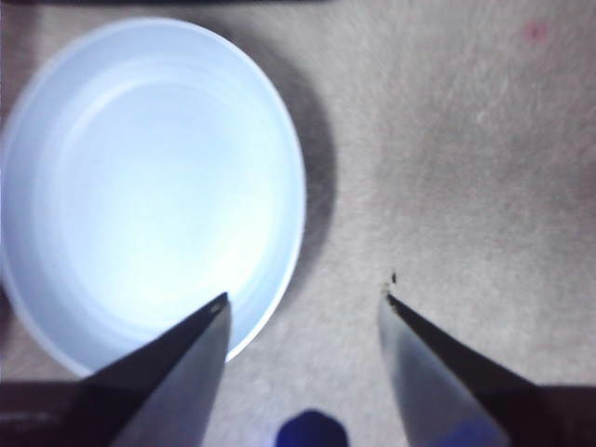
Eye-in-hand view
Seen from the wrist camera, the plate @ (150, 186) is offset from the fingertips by 9.6 cm to the left.
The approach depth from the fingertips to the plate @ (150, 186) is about 14.5 cm.
